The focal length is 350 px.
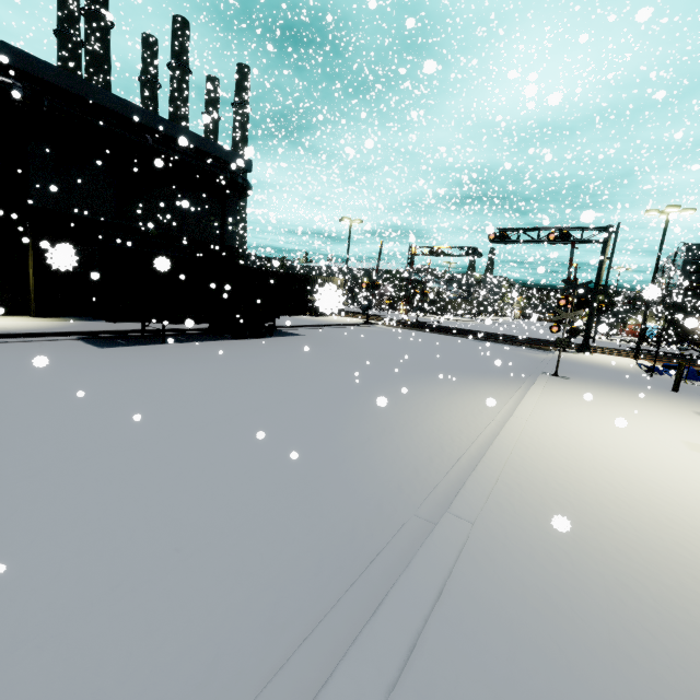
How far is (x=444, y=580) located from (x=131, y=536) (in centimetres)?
323

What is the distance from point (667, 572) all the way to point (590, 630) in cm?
154

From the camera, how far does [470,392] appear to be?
11555 millimetres

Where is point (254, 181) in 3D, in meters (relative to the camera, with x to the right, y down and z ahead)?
(-3.40, -6.00, 12.42)

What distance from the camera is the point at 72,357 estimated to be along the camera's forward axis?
1082 centimetres

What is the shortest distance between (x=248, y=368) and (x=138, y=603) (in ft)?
29.6

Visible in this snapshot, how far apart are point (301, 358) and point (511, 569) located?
11.6 metres

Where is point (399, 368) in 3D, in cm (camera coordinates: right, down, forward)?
(204, 74, 1435)

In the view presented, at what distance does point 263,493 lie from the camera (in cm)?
473

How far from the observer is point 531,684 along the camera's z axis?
7.88ft

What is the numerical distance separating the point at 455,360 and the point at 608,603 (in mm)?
15044

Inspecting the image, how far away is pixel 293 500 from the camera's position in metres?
4.64

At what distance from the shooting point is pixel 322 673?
2510 mm

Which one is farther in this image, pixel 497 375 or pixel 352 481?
pixel 497 375

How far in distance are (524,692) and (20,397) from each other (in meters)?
9.41

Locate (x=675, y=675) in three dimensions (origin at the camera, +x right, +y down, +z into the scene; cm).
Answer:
(238, 238, 256)

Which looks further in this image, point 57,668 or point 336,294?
point 57,668

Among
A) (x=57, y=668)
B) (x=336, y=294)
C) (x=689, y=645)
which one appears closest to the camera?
(x=336, y=294)

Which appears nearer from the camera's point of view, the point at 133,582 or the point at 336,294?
the point at 336,294

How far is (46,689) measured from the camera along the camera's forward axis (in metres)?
2.32

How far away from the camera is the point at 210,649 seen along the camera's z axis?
2.68 metres

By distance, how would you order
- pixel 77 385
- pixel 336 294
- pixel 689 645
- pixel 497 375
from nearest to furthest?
pixel 336 294, pixel 689 645, pixel 77 385, pixel 497 375

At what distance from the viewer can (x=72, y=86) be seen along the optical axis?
15.2 metres
